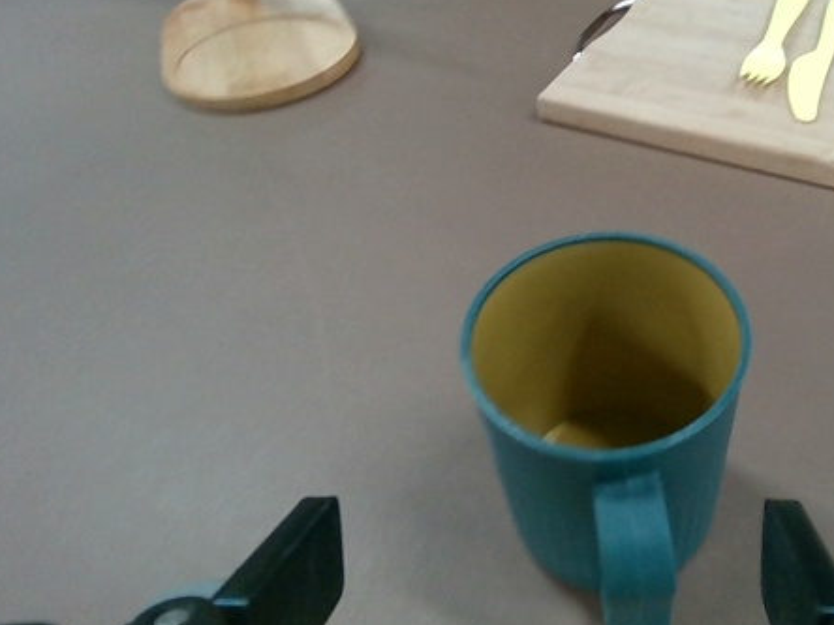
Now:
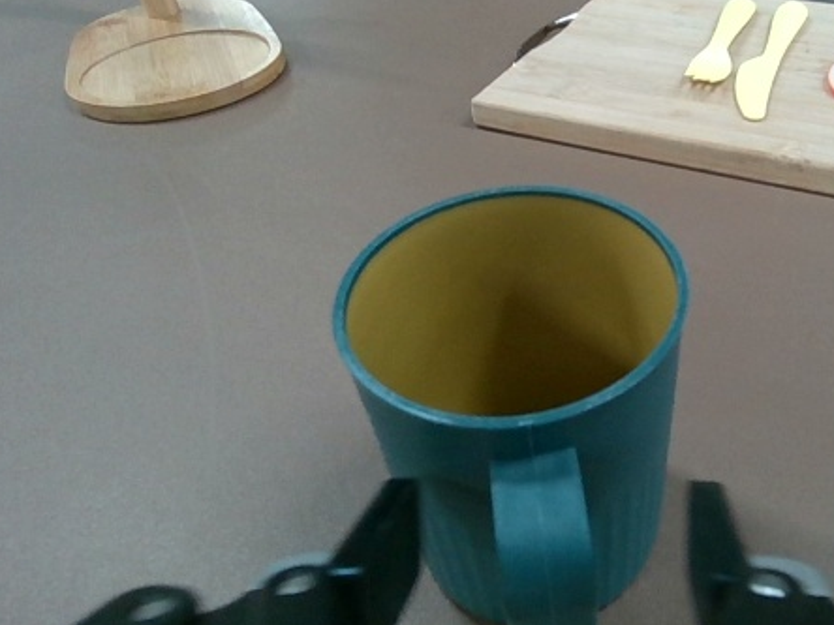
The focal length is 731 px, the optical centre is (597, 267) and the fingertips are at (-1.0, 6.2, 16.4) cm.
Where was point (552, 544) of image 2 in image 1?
[643, 549]
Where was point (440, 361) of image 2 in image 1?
[533, 371]
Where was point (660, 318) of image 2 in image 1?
[725, 356]
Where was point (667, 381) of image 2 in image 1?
[731, 410]
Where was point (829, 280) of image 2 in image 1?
out of view
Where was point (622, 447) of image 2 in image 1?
[694, 464]
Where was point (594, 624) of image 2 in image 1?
[670, 605]
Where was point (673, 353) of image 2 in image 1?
[737, 393]
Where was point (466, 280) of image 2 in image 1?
[557, 308]
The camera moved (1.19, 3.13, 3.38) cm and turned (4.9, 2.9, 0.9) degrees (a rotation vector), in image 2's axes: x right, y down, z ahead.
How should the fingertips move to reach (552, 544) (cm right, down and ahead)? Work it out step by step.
Same point in image 1: (643, 549)
Lens distortion: small
Corrected for the turn = (643, 549) rotated by (-4.9, -2.9, -0.9) degrees = (612, 622)
Disparity in y = 622 − 544 = 78 px
Pixels from centre = 622 − 267 = 355 px
Depth = (focal length × move down − pixels from centre × move ahead) ÷ disparity = (731 × 3.13 − 355 × 3.38) ÷ 78 = (2288.03 − 1199.9) ÷ 78 = 1088.13 ÷ 78 = 14.0 cm
Right of the camera = (x − centre x) × depth ÷ focal length = (552 − 597) × 14.0 ÷ 731 = -0.9 cm
Down from the camera = (y − centre y) × depth ÷ focal length = (544 − 267) × 14.0 ÷ 731 = 5.3 cm
Offset = (right, down, depth) − fingertips = (-0.9, 5.3, 14.0) − (-1.0, 6.2, 16.4) = (0.1, -0.9, -2.4) cm
Between the fingers? maybe
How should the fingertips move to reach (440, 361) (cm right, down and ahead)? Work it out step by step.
Same point in image 1: (533, 371)
Lens distortion: small
Corrected for the turn = (533, 371) rotated by (-4.9, -2.9, -0.9) degrees = (496, 438)
Disparity in y = 438 − 361 = 77 px
Pixels from centre = 438 − 267 = 171 px
Depth = (focal length × move down − pixels from centre × move ahead) ÷ disparity = (731 × 3.13 − 171 × 3.38) ÷ 77 = (2288.03 − 577.98) ÷ 77 = 1710.05 ÷ 77 = 22.2 cm
Right of the camera = (x − centre x) × depth ÷ focal length = (440 − 597) × 22.2 ÷ 731 = -4.8 cm
Down from the camera = (y − centre y) × depth ÷ focal length = (361 − 267) × 22.2 ÷ 731 = 2.9 cm
Offset = (right, down, depth) − fingertips = (-4.8, 2.9, 22.2) − (-1.0, 6.2, 16.4) = (-3.8, -3.3, 5.8) cm
Between the fingers? no
